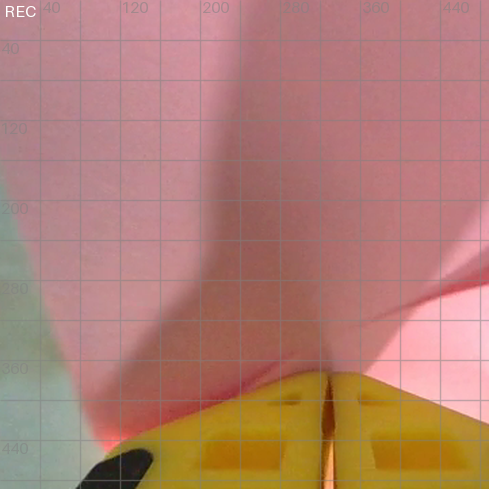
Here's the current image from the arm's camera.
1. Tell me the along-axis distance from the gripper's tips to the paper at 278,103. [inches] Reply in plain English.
About 0.2 inches.
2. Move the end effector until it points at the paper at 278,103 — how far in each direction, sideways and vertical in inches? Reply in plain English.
About 0.3 inches left and 2.0 inches up.
